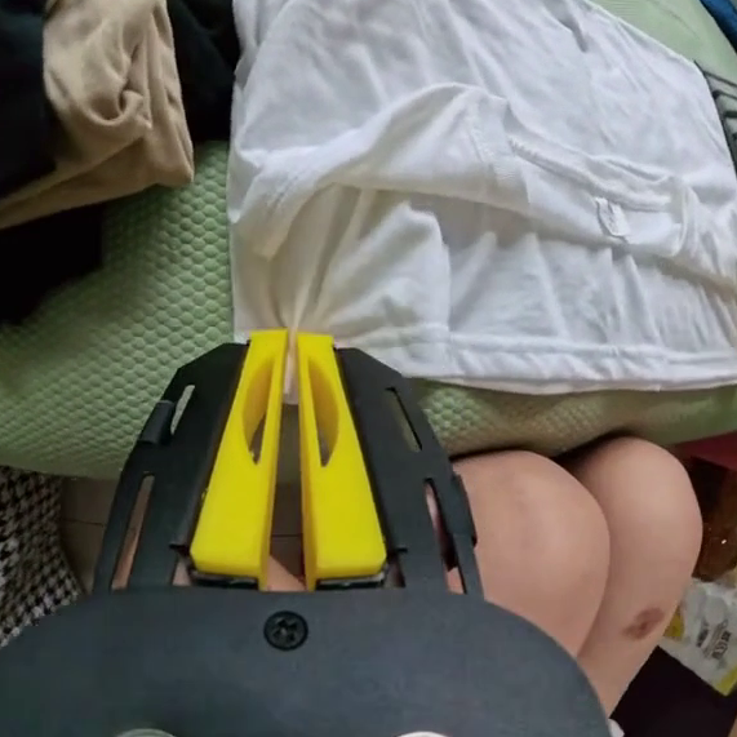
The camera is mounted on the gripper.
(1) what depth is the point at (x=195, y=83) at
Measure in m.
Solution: 0.140
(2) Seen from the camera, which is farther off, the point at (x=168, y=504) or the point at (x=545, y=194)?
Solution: point at (x=545, y=194)
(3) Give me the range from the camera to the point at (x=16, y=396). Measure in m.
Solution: 0.157
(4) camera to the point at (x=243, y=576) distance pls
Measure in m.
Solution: 0.060
